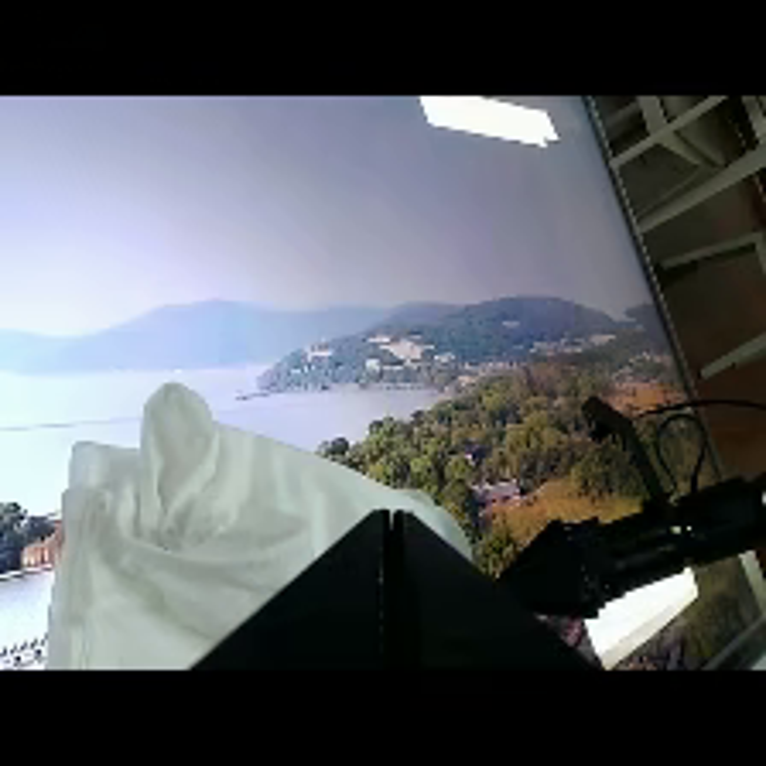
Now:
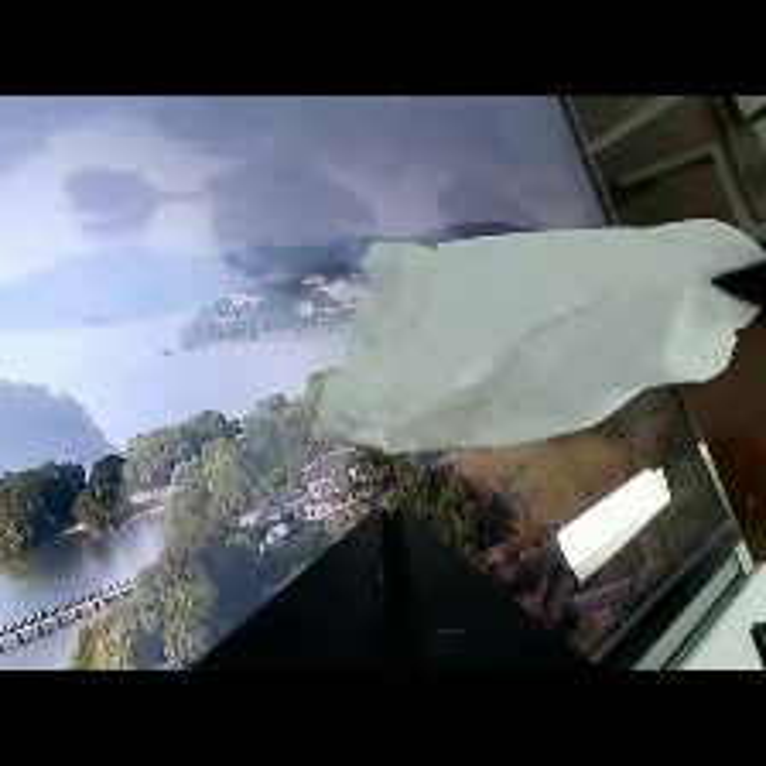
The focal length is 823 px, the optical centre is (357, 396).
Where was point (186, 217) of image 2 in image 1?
[268, 273]
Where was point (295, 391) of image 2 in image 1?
[358, 437]
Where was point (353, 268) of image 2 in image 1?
[416, 330]
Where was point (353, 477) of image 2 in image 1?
hidden
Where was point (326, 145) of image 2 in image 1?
[395, 215]
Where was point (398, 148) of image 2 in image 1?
[460, 221]
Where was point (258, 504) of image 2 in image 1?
hidden
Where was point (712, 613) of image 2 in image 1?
out of view
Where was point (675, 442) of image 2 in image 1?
hidden
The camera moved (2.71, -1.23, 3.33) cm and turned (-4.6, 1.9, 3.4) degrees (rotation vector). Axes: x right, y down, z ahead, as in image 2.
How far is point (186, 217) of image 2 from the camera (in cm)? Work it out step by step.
Match in image 1: (268, 273)
Lens distortion: small
With the camera's turn undone = (268, 273) rotated by (4.6, -1.9, -3.4) degrees = (229, 210)
Parallax in x = 229 - 186 = 43 px
Pixels from centre = 229 - 357 = -128 px
Depth = (focal length * move right - pixels from centre * move ahead) / parallax = (823 * 2.71 - (-128) * 3.33) / 43 = (2230.33 - (-426.24)) / 43 = 2656.57 / 43 = 61.8 cm
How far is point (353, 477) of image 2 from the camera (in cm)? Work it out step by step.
Match in image 1: hidden, so can't triangulate
Depth ~ 63.6 cm
